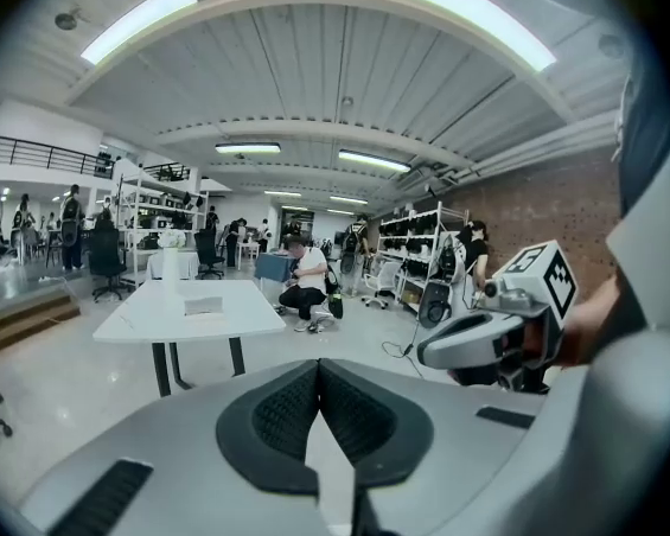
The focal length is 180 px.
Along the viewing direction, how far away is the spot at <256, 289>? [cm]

101.4

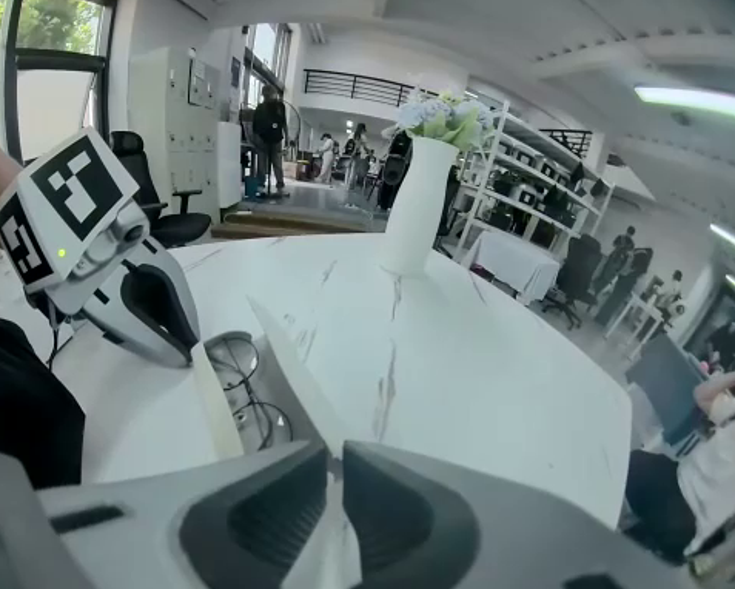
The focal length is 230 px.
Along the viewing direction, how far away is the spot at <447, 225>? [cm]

271.0

